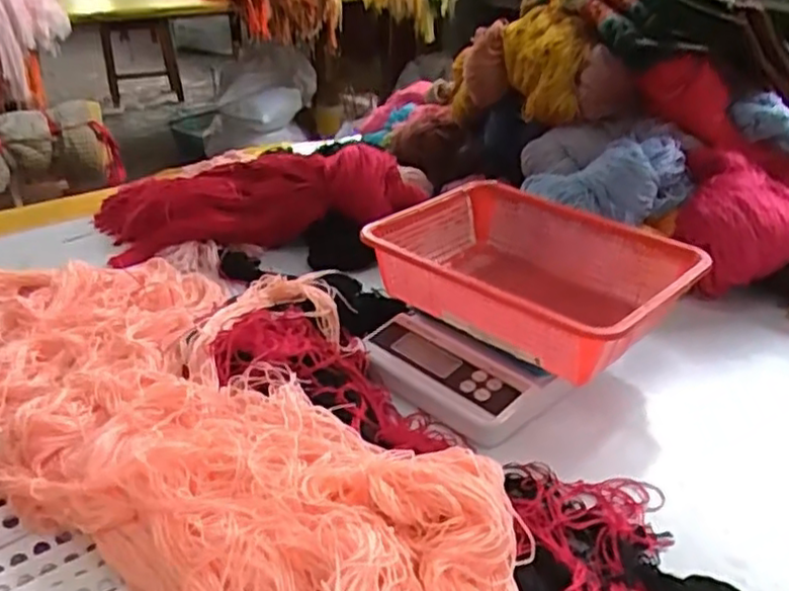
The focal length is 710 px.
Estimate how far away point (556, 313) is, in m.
0.571
